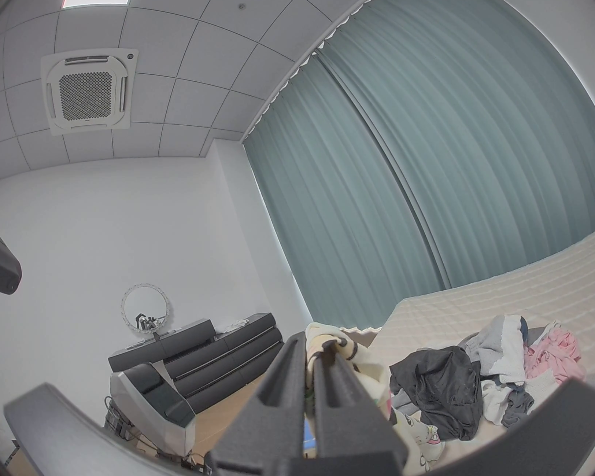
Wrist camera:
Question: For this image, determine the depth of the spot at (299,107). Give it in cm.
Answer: approximately 181.1 cm

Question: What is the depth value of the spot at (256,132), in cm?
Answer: approximately 238.7 cm

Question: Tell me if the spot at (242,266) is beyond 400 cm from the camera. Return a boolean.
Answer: false

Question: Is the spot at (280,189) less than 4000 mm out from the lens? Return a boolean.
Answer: true

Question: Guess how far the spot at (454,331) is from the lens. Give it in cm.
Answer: approximately 58.2 cm

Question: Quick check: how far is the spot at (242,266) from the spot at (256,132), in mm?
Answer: approximately 1819 mm

